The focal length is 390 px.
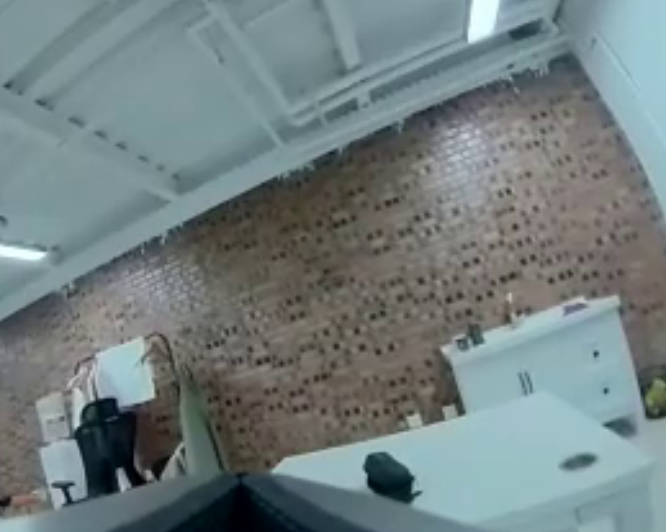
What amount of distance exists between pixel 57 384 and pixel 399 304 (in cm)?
339.0

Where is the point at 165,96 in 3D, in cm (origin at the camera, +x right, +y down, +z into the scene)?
(-103.5, -112.4, 225.4)

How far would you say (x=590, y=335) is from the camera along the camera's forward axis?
78.52 inches

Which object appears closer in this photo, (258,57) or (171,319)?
(258,57)

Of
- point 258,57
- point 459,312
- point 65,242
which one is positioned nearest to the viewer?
point 258,57

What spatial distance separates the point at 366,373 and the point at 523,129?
2007 millimetres

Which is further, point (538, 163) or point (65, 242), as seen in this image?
point (65, 242)

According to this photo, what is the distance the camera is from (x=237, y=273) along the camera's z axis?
2.945 meters

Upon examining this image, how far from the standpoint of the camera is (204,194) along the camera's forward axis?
3071 mm

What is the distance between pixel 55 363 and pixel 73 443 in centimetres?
95.3

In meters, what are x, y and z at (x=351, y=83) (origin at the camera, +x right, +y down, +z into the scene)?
(0.150, -1.188, 2.473)

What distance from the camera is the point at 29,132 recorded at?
1727 millimetres

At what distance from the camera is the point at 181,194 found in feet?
10.259

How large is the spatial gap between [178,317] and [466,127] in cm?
264.0

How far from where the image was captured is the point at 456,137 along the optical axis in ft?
9.009

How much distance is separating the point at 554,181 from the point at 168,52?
2560 millimetres

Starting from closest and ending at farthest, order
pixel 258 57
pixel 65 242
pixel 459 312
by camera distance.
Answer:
pixel 258 57
pixel 459 312
pixel 65 242

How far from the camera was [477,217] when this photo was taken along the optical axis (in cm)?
264.7

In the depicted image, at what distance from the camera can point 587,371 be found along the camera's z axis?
196.8 centimetres

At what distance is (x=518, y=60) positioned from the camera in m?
2.653

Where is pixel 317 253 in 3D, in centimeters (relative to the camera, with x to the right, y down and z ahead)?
(-10.8, -9.3, 284.2)

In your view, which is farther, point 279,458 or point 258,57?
point 279,458

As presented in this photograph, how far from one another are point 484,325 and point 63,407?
3.570 meters
